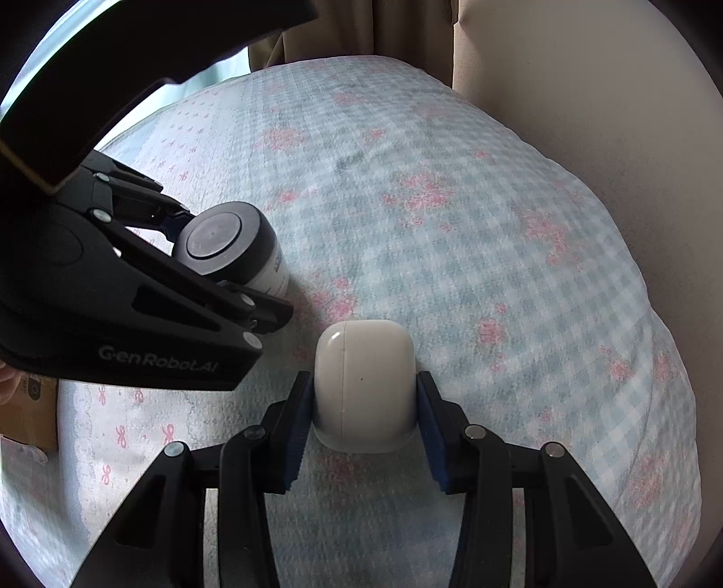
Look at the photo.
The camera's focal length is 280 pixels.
> From this vantage point, how far off is the point at (518, 515)?
A: 126 mm
B: 87 mm
C: 60 mm
B
> So how far away from us is the point at (291, 317) in this picture?
A: 150 mm
B: 90 mm
A
> Compute the depth of the point at (433, 312) in camera coordinates.
A: 60 mm
B: 93 mm
C: 145 mm
D: 39 mm
C
